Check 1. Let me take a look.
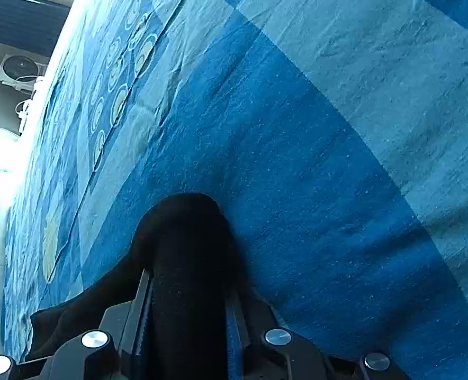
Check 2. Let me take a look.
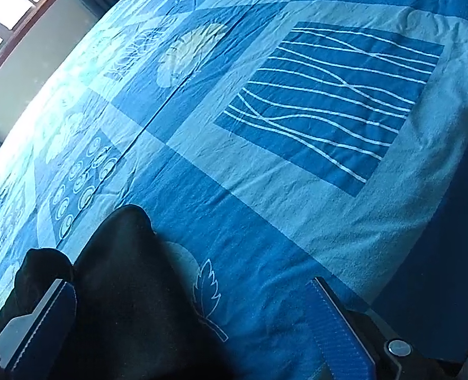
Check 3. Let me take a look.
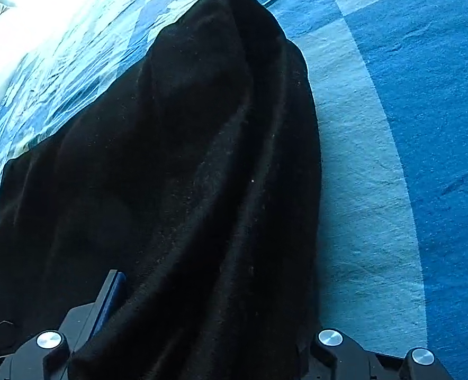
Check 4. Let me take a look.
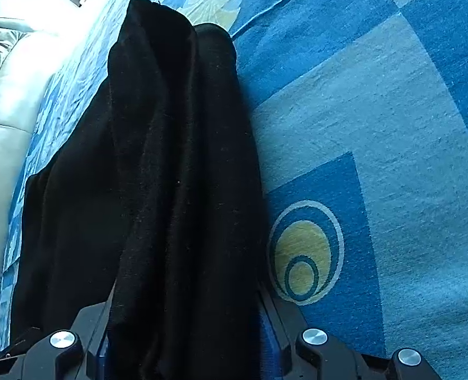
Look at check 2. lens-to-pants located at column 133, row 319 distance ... 7 inches
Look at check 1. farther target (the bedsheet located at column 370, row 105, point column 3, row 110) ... point column 3, row 110
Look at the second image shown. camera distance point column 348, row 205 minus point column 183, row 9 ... -16 inches
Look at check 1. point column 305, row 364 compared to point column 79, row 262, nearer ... point column 305, row 364
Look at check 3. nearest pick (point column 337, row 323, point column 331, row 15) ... point column 337, row 323
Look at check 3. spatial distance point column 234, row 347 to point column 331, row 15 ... 7 inches
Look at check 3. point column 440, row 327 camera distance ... 3 inches
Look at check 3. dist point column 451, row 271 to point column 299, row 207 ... 2 inches
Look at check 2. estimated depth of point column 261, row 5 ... 15 inches
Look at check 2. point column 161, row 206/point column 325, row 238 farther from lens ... point column 161, row 206
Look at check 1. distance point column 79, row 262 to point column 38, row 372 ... 8 inches
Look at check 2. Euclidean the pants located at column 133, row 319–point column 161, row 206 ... 5 inches
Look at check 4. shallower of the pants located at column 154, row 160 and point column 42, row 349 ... point column 42, row 349
